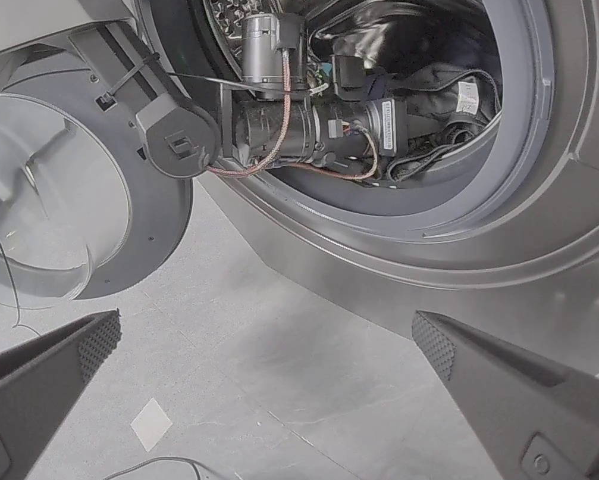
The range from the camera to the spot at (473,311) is 30.6 cm.
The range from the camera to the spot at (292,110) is 23.1 cm.
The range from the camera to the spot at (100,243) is 41.1 cm.
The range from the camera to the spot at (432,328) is 9.7 cm.
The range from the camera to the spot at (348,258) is 37.8 cm.
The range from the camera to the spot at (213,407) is 55.5 cm.
